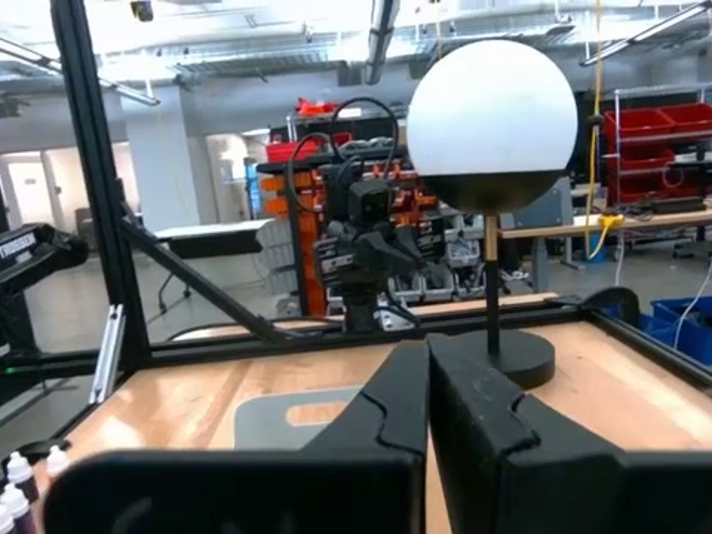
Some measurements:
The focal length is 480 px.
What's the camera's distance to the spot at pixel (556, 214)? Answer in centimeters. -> 223.0 cm.
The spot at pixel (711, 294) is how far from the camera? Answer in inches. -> 112.7 in.
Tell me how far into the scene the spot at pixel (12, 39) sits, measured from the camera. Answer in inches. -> 170.4 in.
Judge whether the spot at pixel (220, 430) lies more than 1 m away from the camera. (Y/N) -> N.
